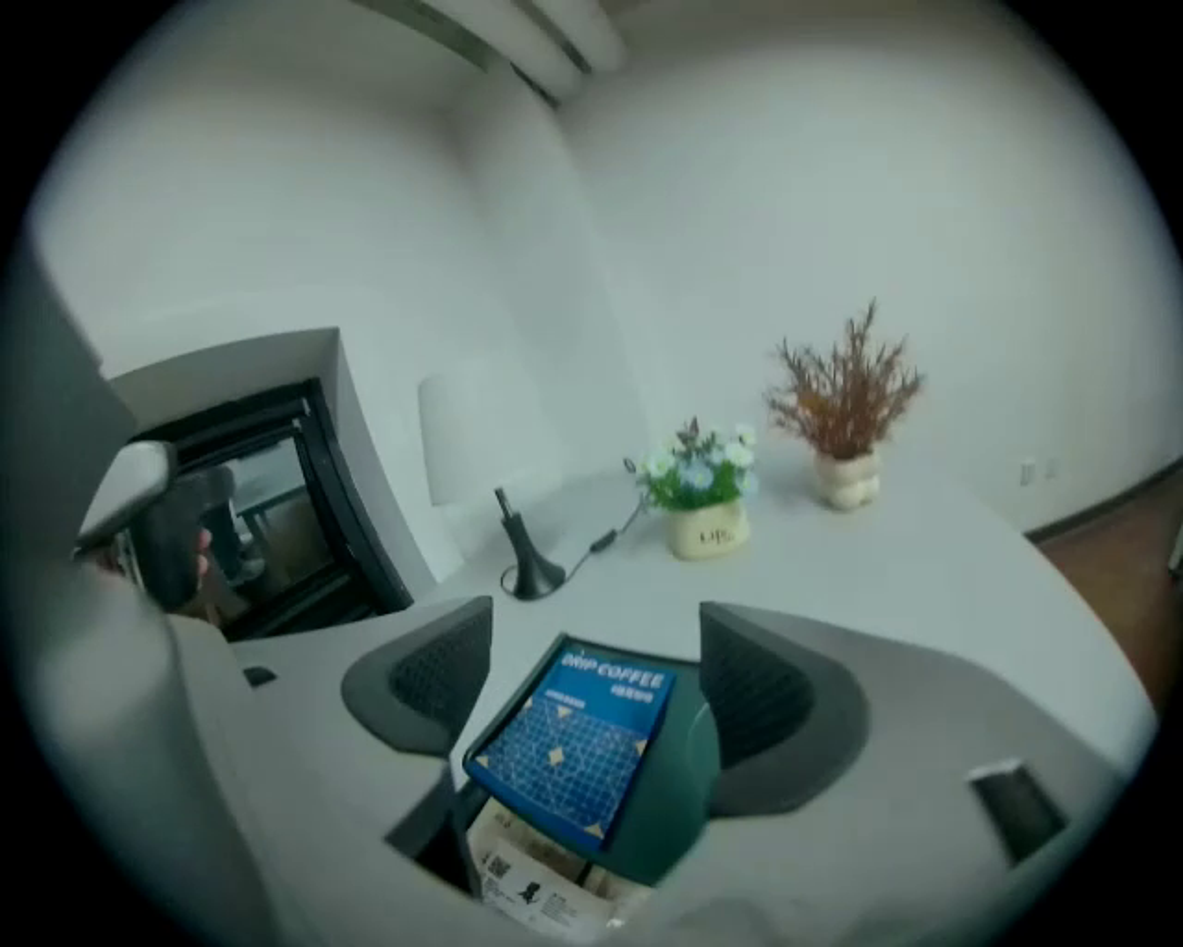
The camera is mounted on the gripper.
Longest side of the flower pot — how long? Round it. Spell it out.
Eleven centimetres.

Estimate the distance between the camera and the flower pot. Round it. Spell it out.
Thirty-seven centimetres.

